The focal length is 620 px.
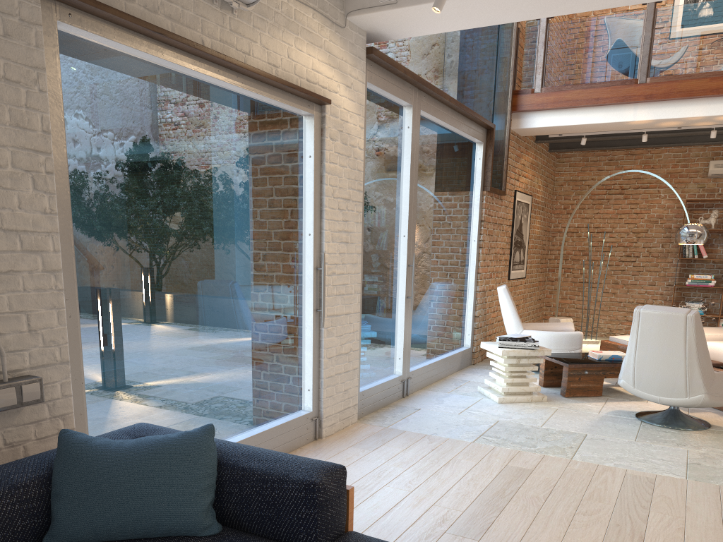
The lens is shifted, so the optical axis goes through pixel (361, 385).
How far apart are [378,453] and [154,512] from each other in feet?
7.76

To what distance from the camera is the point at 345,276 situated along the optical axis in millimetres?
4507

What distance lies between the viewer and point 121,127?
277cm

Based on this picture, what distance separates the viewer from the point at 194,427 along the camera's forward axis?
3430 millimetres

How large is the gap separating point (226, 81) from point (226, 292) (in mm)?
1105

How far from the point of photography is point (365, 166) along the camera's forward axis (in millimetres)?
4761

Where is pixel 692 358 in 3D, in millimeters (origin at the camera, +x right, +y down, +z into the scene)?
(2476, -201, 4607)

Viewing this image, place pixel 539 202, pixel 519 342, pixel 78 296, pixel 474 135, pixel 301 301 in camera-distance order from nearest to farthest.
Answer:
1. pixel 78 296
2. pixel 301 301
3. pixel 519 342
4. pixel 474 135
5. pixel 539 202

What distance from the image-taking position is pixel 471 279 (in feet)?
23.9

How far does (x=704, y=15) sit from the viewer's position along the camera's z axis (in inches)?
257

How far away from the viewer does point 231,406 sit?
12.1 ft

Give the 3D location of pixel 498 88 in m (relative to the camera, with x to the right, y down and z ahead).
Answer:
(1.56, -3.38, 7.00)

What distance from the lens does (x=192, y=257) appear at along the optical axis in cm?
325

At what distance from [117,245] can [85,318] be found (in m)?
0.37

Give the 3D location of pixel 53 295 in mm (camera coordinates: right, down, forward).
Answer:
(-1234, -362, 2466)

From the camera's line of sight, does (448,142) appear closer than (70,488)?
No

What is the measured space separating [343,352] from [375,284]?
0.84m

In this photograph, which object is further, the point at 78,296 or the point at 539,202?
the point at 539,202

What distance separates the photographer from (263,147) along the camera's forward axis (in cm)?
366

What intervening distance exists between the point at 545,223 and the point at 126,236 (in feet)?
27.7

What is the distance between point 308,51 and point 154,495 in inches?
118

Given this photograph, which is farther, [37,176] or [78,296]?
[78,296]

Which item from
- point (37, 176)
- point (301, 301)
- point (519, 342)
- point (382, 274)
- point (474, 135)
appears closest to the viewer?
point (37, 176)
